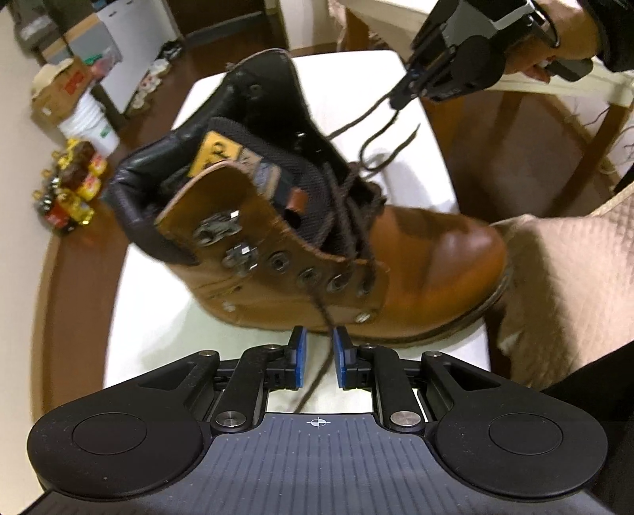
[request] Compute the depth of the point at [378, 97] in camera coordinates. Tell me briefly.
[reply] The point at [378, 97] sits about 14.5 inches away.
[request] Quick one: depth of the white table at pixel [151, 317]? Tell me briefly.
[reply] 10.6 inches, roughly.
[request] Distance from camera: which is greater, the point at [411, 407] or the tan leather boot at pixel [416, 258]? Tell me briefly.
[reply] the tan leather boot at pixel [416, 258]
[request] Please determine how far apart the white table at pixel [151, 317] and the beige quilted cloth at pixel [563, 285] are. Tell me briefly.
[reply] It's about 27.1 inches.
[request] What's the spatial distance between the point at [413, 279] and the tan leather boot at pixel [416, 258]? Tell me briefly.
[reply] Just about 0.6 inches.
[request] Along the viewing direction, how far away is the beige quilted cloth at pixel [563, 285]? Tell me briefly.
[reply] Somewhere near 17.5 inches.
